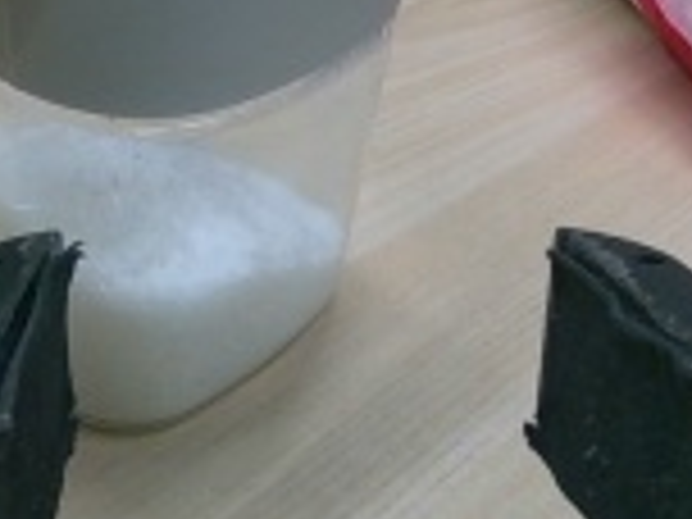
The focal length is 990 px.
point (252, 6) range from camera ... 0.121 metres
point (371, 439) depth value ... 0.176 metres
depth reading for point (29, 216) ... 0.144 metres
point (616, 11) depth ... 0.332 metres
